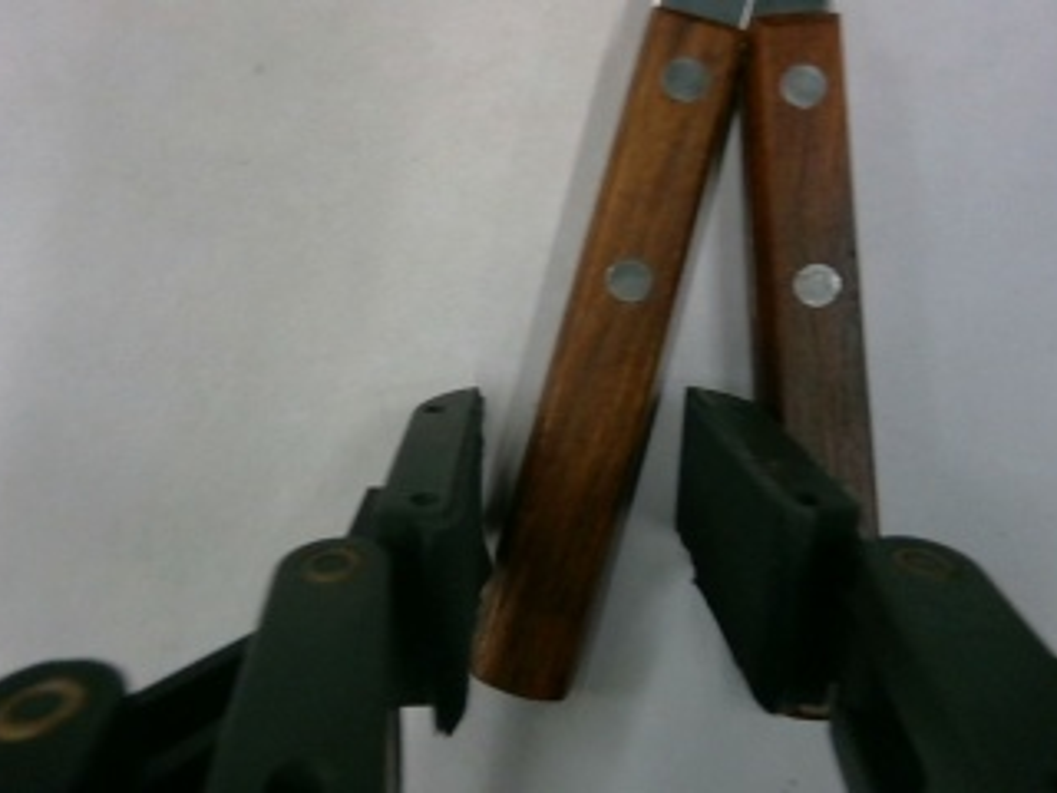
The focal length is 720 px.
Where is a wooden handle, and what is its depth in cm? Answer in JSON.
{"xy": [586, 444], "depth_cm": 10.1}
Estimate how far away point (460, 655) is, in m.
0.072
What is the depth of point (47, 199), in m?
0.112
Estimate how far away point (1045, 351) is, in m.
0.107
